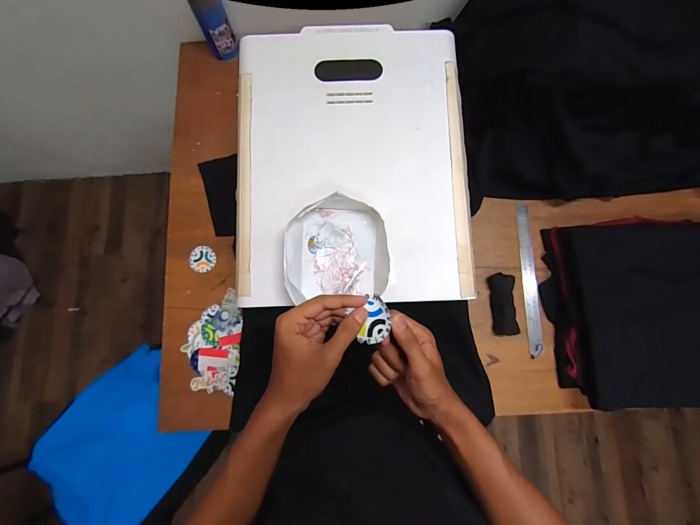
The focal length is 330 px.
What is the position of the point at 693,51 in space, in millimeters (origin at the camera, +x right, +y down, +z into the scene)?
(513, -315, 487)

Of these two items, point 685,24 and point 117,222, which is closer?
point 685,24

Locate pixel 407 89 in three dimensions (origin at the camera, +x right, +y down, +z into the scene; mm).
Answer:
(104, -312, 592)

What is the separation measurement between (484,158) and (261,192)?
1.529 feet

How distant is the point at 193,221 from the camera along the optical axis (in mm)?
728

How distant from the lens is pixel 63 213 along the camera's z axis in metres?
1.622

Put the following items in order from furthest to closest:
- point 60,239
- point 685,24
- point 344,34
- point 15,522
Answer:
point 60,239 → point 15,522 → point 344,34 → point 685,24

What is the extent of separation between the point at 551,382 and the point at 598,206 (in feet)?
1.343

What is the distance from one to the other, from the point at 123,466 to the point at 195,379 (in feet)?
1.532

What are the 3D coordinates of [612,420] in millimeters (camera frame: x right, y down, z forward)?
(1117, 671, 1389)

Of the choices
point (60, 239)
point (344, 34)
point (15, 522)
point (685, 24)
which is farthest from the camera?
point (60, 239)

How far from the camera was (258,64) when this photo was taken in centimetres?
60.0

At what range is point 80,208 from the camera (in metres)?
1.633

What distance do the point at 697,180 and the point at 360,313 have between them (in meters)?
0.837

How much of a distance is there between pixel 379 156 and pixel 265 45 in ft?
0.974

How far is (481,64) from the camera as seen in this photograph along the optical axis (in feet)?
2.099

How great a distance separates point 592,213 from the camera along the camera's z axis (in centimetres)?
74.5

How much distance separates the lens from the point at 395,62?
1.966ft

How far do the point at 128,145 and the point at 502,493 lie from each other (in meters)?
2.056

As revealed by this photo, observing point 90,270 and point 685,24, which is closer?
point 685,24

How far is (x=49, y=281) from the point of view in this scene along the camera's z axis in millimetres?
1494

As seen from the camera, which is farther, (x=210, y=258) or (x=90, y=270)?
(x=90, y=270)

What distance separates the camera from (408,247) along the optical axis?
0.556m
